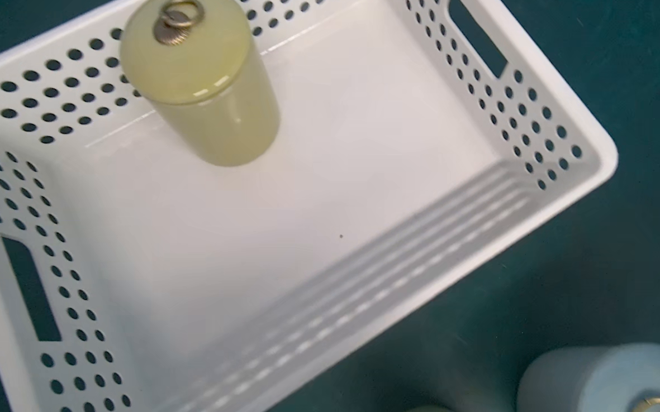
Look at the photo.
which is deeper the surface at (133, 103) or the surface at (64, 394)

the surface at (133, 103)

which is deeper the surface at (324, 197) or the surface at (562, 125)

the surface at (324, 197)

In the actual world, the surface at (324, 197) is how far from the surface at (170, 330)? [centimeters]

about 14.0 centimeters

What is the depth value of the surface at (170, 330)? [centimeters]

about 27.7 centimeters

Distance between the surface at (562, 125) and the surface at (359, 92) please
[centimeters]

about 15.7 centimeters

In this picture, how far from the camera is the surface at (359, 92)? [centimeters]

about 31.5 centimeters

